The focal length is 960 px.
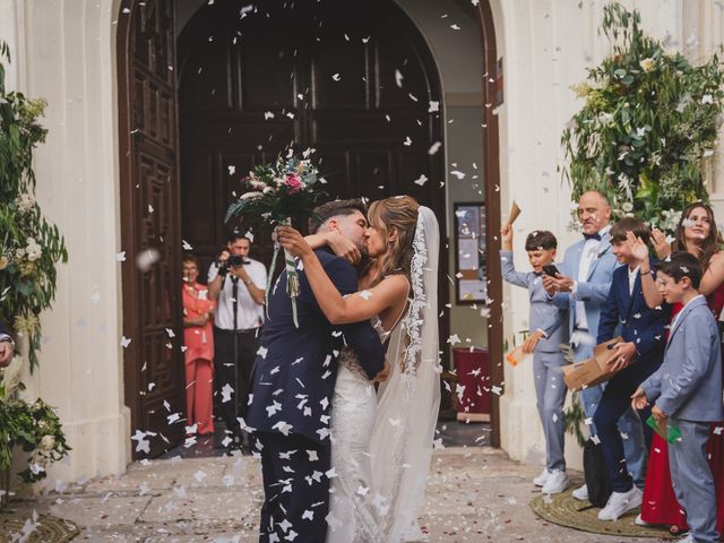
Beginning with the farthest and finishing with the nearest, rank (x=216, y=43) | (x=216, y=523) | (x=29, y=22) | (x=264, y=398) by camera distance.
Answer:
(x=216, y=43) > (x=29, y=22) > (x=216, y=523) > (x=264, y=398)

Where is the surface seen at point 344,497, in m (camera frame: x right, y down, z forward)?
(-0.07, 0.89, 3.81)

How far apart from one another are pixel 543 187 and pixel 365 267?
3314 mm

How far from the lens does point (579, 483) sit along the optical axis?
6.44 m

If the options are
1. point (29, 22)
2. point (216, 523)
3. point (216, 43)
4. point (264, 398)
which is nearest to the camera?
point (264, 398)

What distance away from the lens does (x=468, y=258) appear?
35.3 ft

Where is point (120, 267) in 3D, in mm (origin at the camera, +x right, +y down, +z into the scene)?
(-1817, -30, 7250)

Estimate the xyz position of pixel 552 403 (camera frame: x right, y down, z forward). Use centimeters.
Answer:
(123, 85, 623)

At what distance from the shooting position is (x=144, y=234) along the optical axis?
24.9ft

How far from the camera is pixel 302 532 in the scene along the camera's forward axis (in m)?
3.60

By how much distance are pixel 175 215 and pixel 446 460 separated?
307 cm

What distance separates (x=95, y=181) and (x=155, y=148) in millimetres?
948

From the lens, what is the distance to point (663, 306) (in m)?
5.31

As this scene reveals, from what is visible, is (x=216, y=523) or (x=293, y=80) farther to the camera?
(x=293, y=80)

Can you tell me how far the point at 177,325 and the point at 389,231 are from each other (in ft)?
14.8

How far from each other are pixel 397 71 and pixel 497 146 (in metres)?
3.17

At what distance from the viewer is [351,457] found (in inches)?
149

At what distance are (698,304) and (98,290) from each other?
430cm

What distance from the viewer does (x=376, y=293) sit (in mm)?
3754

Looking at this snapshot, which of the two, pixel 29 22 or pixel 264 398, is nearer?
pixel 264 398

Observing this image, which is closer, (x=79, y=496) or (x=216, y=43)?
(x=79, y=496)

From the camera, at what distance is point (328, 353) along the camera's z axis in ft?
12.2

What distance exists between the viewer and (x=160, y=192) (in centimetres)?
798
